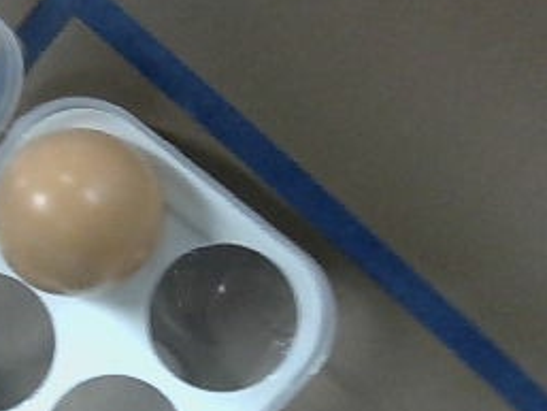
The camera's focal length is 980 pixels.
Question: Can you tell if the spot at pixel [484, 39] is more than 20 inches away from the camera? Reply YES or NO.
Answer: NO

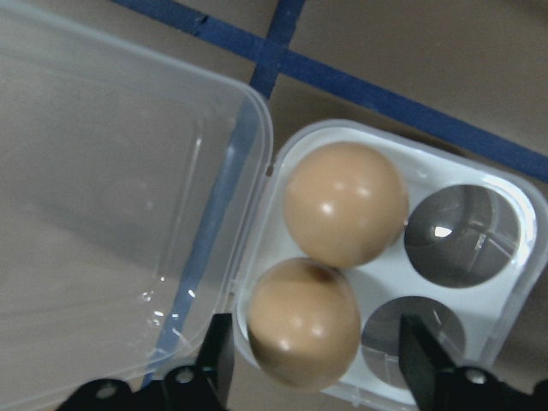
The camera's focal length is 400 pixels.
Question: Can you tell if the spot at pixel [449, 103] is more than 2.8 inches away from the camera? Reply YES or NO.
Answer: YES

